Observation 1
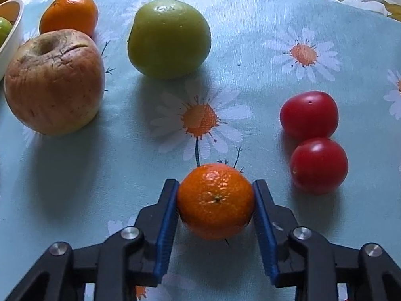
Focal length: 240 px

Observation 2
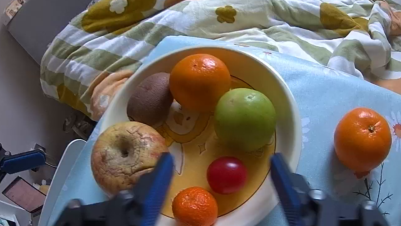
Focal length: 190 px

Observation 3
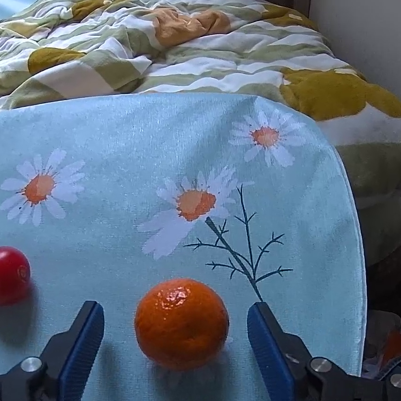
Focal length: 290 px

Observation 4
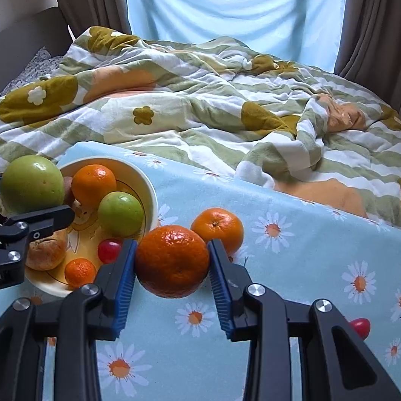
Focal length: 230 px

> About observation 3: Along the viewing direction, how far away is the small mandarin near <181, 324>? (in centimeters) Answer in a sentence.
The small mandarin near <181, 324> lies at roughly 10.1 centimetres from the camera.
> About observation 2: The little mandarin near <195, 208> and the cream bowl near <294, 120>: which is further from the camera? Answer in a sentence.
Comparing the cream bowl near <294, 120> and the little mandarin near <195, 208>, the more distant object is the cream bowl.
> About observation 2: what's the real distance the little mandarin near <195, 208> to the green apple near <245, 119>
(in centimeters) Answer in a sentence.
Measured in 3D, the distance from the little mandarin near <195, 208> to the green apple near <245, 119> is 7.6 centimetres.
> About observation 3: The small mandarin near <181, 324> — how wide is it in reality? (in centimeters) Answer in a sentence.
The small mandarin near <181, 324> measures 3.7 centimetres across.
